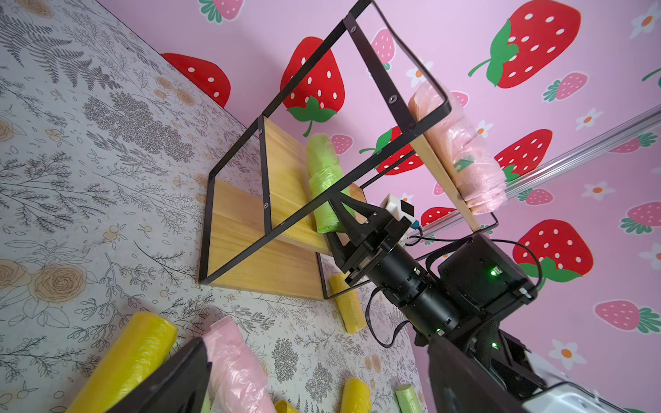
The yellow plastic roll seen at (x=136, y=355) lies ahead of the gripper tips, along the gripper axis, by 82 millimetres.
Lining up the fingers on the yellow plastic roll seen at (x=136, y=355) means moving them 183 millimetres to the left and 130 millimetres down.
